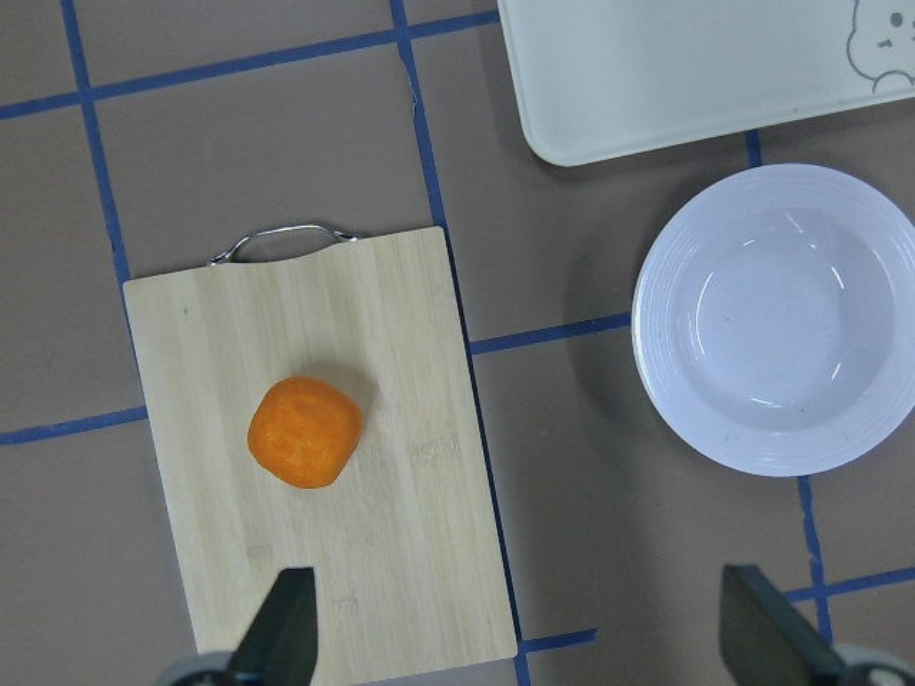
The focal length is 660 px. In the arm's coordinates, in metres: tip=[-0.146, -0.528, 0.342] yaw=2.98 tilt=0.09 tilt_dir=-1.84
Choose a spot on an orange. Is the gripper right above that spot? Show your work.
Orange: at (306, 425)
Spot straight below the gripper: (477, 411)
Gap right in the picture ≈ -0.113 m
Gap up in the picture ≈ 0.002 m
Picture right, in the arm's axes = (cos(yaw), sin(yaw)) = (cos(2.98), sin(2.98)) = (-0.987, 0.161)
Picture up, in the arm's axes = (-sin(yaw), cos(yaw)) = (-0.161, -0.987)
Move = gap right × picture right + gap up × picture up = -0.113 × (-0.987, 0.161) + 0.002 × (-0.161, -0.987) = (0.111, -0.020) m
New position = tip + move = (-0.146, -0.528) + (0.111, -0.020) = (-0.035, -0.548) m
Distance to move = √(0.111² + (-0.020)²) = 0.113 m
Lined up (within 0.02 m)? 0.113 ≥ 0.02, so no
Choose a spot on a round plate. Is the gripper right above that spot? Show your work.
Round plate: at (774, 307)
Spot straight below the gripper: (477, 411)
Gap right in the picture ≈ 0.225 m
Gap up in the picture ≈ 0.074 m
Picture right, in the arm's axes = (cos(yaw), sin(yaw)) = (cos(2.98), sin(2.98)) = (-0.987, 0.161)
Picture up, in the arm's axes = (-sin(yaw), cos(yaw)) = (-0.161, -0.987)
Move = gap right × picture right + gap up × picture up = 0.225 × (-0.987, 0.161) + 0.074 × (-0.161, -0.987) = (-0.234, -0.037) m
New position = tip + move = (-0.146, -0.528) + (-0.234, -0.037) = (-0.380, -0.565) m
Distance to move = √((-0.234)² + (-0.037)²) = 0.237 m
Lined up (within 0.02 m)? 0.237 ≥ 0.02, so no
